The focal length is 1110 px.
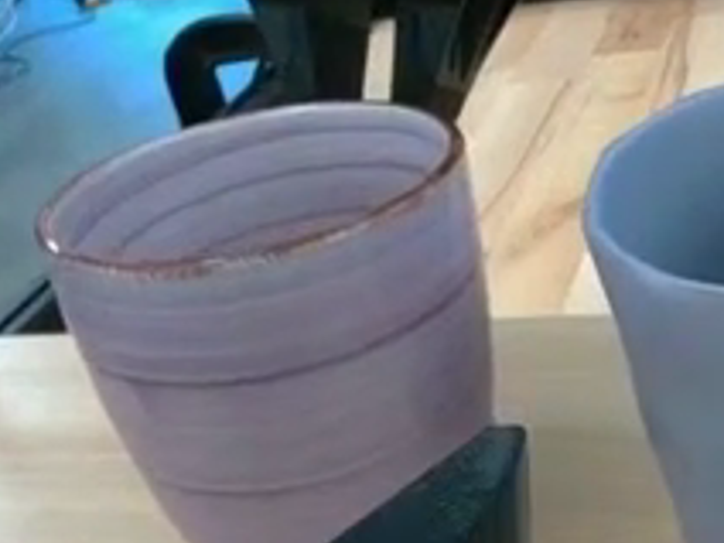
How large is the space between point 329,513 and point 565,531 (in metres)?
0.078

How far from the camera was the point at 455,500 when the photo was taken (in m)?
0.086

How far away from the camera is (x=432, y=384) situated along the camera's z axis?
0.759ft

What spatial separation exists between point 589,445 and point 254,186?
0.116m

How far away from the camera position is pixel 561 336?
13.79 inches

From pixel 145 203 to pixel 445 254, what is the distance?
0.238ft

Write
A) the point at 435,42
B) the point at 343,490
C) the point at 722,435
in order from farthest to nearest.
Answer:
1. the point at 435,42
2. the point at 343,490
3. the point at 722,435

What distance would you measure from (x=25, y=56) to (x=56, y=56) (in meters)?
0.133

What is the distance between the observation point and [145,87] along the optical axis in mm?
3689

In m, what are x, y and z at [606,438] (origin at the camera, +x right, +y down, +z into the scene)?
(0.068, 0.047, 0.303)

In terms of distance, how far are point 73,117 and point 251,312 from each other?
3491mm

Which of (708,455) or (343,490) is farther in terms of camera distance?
(343,490)

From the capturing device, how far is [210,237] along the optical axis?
26.8 cm

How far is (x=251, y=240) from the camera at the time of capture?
27.0cm

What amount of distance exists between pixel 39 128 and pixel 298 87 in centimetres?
338.6

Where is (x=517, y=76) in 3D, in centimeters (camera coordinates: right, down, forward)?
(9.6, -11.8, 67.0)

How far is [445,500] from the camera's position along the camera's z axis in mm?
86

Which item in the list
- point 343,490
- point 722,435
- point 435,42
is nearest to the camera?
point 722,435

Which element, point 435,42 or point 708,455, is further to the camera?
point 435,42

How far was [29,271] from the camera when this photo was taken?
2706 millimetres

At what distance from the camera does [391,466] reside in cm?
23.0

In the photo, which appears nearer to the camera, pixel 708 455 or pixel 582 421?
pixel 708 455

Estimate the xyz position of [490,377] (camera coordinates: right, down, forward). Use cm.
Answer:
(3.0, 2.4, 25.5)
